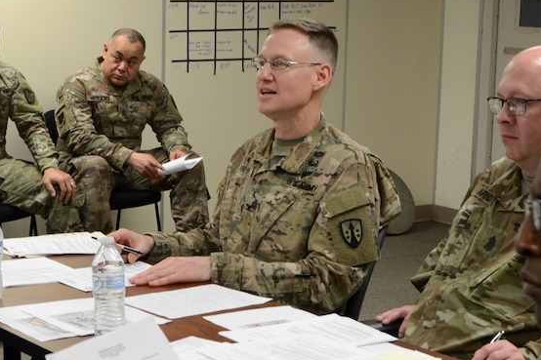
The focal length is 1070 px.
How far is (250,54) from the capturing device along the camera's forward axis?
6954 millimetres

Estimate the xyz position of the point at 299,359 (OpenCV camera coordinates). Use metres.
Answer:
(0.06, 0.38, 2.26)

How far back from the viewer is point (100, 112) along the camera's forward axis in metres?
5.87

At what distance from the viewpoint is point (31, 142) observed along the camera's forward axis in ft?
18.5

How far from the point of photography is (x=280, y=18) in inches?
280

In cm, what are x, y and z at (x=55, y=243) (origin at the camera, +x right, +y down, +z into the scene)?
(-68, 20, 338)

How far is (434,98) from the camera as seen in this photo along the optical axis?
798 centimetres

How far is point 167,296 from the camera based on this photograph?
110 inches

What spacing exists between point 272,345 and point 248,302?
0.39 m

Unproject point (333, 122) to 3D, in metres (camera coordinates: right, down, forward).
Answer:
(0.43, -0.39, 7.39)

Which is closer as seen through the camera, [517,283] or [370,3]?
[517,283]

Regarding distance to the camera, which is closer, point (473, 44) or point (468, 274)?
point (468, 274)

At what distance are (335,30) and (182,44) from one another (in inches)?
48.8

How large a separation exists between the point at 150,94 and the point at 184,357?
155 inches

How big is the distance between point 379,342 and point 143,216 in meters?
4.26

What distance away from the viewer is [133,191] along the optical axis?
5.70m

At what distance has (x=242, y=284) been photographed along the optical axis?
2.95 meters

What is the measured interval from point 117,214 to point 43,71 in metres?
0.94

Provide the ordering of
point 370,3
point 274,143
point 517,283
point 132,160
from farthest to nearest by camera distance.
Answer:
point 370,3 > point 132,160 > point 274,143 > point 517,283

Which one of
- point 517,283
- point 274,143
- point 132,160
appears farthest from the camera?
point 132,160

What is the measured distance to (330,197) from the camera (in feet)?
9.96

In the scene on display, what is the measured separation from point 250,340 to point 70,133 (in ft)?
11.7
